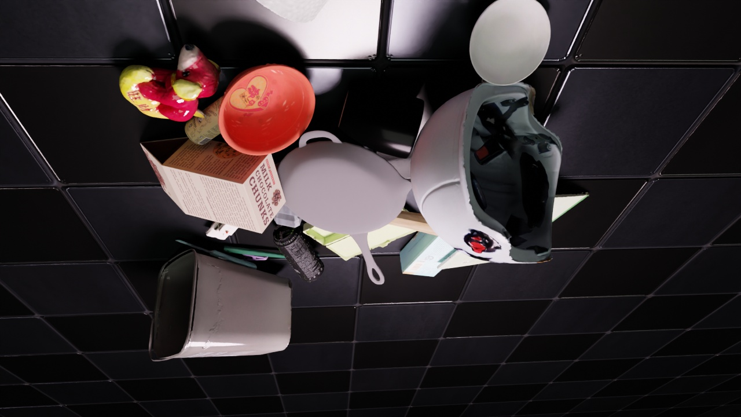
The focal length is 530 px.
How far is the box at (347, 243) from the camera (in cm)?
98.4
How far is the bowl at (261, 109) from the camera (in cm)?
68.3
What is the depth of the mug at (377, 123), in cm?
73.0
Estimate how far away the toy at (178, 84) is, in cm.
66.7
